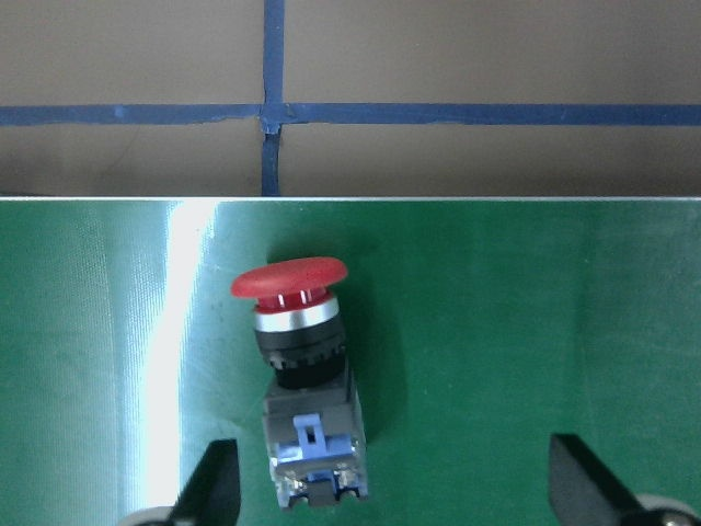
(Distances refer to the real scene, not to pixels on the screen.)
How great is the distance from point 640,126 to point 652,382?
0.128 meters

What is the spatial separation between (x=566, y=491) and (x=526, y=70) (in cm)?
19.1

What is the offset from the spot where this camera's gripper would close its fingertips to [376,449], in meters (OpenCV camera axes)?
(-0.003, 0.012, 0.033)

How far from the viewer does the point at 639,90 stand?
243 mm

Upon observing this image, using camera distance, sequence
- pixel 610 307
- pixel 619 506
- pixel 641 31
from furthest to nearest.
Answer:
pixel 641 31
pixel 610 307
pixel 619 506

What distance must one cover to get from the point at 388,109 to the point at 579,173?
9.9cm

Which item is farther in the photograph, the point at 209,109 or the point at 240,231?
the point at 209,109

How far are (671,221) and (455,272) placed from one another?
0.079 meters

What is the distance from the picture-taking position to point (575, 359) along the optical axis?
18.7cm

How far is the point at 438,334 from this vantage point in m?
0.189

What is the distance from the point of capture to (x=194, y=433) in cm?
19.7

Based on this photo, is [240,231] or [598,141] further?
[598,141]

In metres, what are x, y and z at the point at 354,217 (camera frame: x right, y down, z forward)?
(-0.001, -0.016, 0.187)

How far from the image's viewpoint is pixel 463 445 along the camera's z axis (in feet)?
0.626

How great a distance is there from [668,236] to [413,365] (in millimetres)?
103

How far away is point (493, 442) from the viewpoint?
19.0 centimetres

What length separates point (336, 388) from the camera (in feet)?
0.551

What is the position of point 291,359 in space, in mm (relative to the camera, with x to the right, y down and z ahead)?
(-22, 34, 170)

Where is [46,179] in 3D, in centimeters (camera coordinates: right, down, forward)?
(-16.1, -4.2, 26.2)

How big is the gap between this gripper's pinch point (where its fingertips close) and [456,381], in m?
0.043

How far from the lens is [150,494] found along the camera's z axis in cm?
19.9

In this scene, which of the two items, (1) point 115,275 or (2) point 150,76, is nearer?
(1) point 115,275

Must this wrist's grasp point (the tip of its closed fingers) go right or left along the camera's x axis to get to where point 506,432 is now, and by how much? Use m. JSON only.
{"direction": "right", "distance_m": 0.045}

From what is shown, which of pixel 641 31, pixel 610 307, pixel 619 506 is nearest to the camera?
pixel 619 506

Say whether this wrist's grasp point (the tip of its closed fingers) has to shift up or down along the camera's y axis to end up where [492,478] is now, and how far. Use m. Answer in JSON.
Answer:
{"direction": "down", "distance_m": 0.022}

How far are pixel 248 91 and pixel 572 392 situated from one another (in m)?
0.200

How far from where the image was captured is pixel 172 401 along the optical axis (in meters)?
0.197
